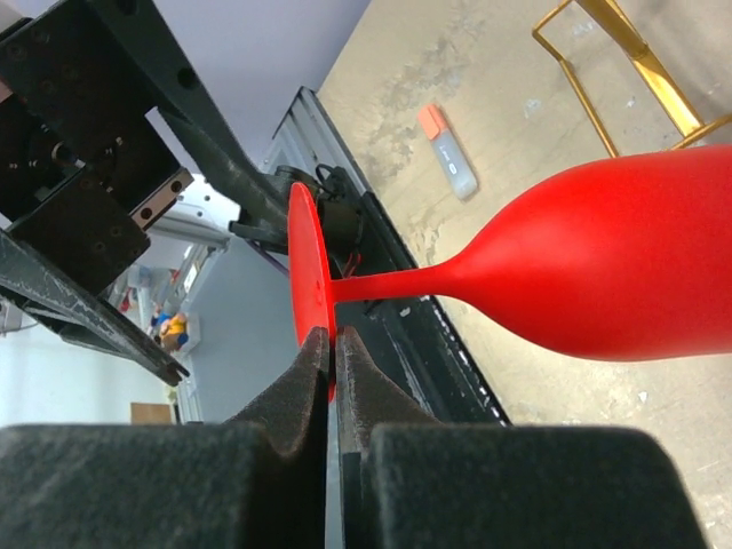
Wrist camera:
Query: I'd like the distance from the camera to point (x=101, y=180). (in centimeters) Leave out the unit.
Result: 21.3
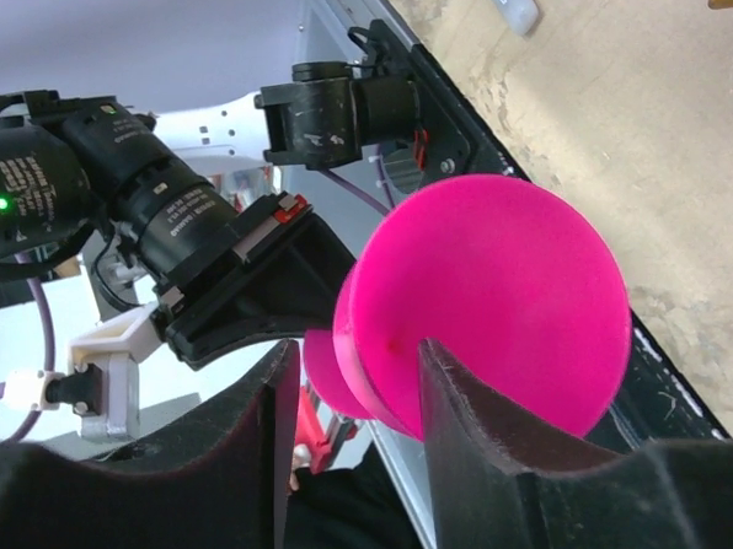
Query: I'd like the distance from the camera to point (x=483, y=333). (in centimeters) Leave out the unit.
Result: 16.3
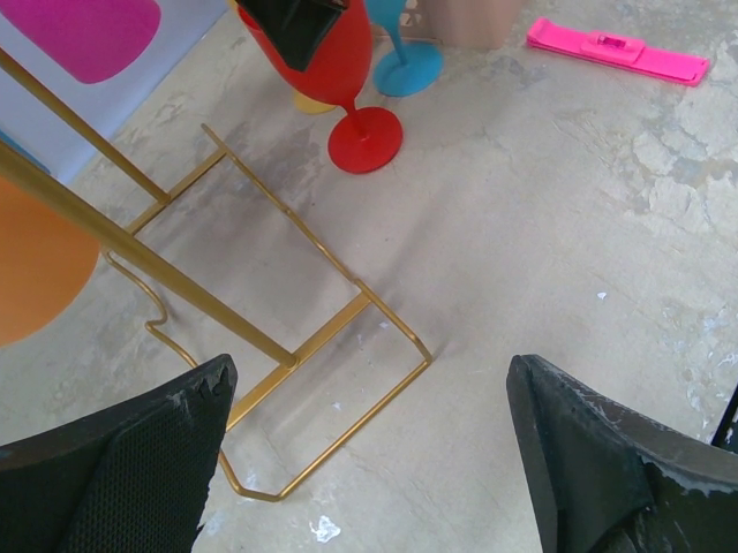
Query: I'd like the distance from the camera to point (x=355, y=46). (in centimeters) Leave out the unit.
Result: 37.8
